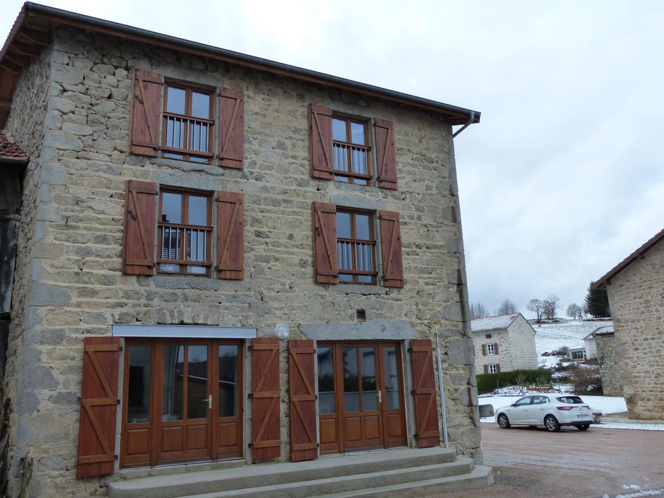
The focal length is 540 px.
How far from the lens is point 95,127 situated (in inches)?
319

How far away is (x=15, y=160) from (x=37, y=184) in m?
1.07

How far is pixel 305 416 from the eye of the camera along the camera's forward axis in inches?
329

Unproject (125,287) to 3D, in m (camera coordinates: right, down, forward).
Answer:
(-2.91, 0.54, 7.70)

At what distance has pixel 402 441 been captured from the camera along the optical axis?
9.17 m

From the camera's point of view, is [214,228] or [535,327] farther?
[535,327]

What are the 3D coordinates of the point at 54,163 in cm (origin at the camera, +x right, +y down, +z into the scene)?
(-388, -119, 768)

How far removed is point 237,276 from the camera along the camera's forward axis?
330 inches

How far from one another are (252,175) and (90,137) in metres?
2.47

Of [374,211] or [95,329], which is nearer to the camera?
[95,329]

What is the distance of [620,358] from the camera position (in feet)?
58.2

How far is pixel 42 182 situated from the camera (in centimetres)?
754

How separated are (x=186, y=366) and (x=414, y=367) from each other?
3785mm

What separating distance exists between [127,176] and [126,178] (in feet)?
0.12

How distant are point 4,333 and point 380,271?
5.94 meters

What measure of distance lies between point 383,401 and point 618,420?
12.4m

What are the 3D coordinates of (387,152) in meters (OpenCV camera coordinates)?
(1.04, -1.83, 10.23)

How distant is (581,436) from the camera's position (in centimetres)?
1414

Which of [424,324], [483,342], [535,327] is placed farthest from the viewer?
[535,327]

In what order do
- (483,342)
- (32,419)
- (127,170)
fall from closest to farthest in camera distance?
(32,419) < (127,170) < (483,342)

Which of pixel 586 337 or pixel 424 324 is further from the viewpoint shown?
pixel 586 337

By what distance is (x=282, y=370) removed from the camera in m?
8.45

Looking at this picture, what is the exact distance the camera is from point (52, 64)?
8021 millimetres
